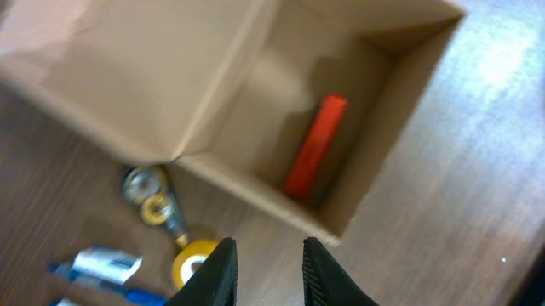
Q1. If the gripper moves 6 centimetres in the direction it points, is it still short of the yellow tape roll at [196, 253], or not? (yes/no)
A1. yes

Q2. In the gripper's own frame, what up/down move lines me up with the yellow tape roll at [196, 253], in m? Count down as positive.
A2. +0.143

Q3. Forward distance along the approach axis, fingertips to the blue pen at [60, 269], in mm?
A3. 134

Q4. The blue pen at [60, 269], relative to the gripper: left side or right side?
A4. left

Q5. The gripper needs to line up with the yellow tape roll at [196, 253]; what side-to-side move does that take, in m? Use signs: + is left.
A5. +0.077

